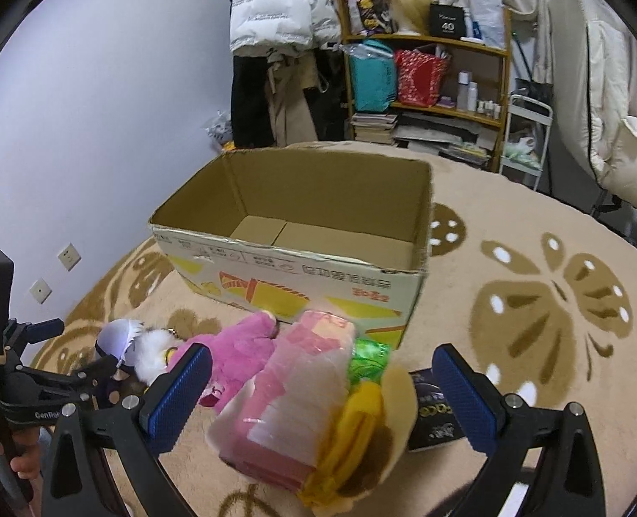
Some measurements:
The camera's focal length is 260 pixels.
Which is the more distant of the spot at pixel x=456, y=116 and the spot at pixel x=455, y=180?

spot at pixel x=456, y=116

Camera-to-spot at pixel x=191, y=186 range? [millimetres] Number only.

259

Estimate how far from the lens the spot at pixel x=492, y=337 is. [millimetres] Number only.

204

